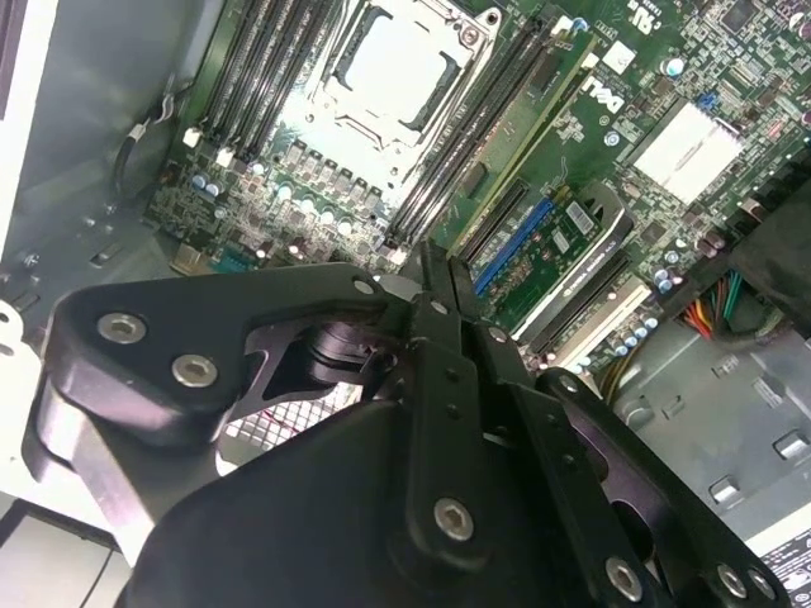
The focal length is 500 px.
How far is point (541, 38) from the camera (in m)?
0.25
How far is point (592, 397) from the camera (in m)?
0.12
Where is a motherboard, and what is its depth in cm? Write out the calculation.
Pixel: (578, 146)
Opposite edges: (159, 186), (762, 186)
Apparent size = 762 - 159 = 603 px
Actual size ≈ 36.1 cm
Distance = focal length * actual size / apparent size = 500 * 36.1 / 603 = 29.9 cm
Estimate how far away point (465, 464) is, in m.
0.08
